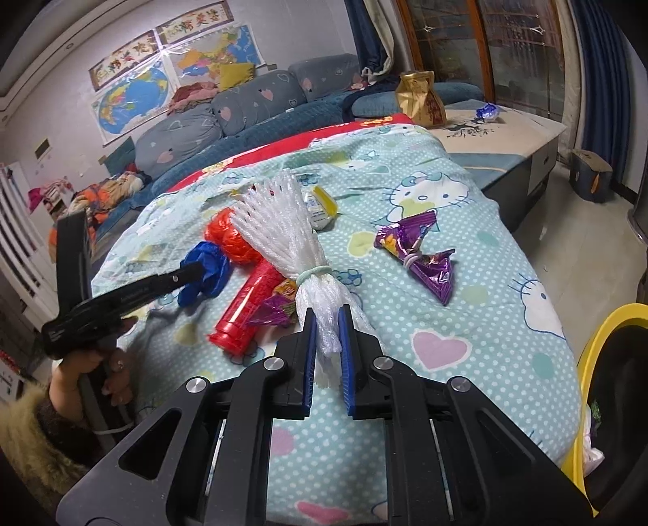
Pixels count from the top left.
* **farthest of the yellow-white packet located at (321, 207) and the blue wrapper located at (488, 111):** blue wrapper
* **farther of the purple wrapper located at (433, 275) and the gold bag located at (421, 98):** gold bag
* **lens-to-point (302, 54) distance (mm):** 2351
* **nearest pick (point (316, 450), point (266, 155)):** point (316, 450)
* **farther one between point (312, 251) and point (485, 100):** point (485, 100)
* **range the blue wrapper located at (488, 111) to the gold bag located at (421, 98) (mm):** 359
